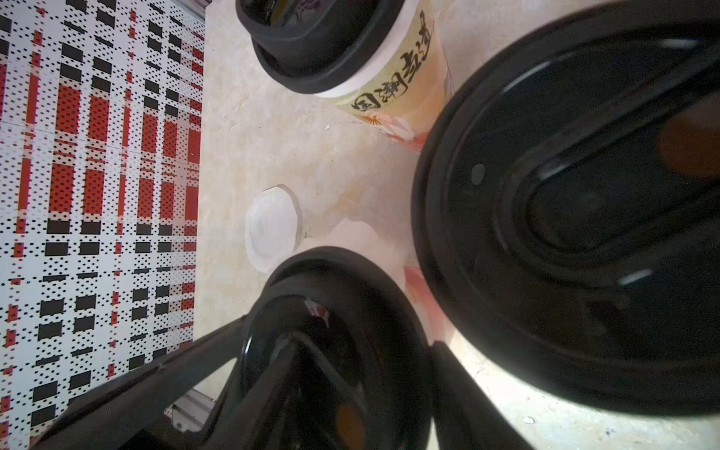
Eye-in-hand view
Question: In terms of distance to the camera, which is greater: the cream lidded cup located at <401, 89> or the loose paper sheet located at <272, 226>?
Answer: The loose paper sheet

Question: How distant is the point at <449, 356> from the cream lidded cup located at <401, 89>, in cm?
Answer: 12.5 centimetres

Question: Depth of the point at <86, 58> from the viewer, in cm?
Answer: 40.9 centimetres

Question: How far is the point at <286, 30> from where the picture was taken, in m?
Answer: 0.102 metres

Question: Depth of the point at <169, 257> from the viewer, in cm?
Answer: 49.5 centimetres

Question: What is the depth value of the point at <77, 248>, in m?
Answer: 0.391 metres

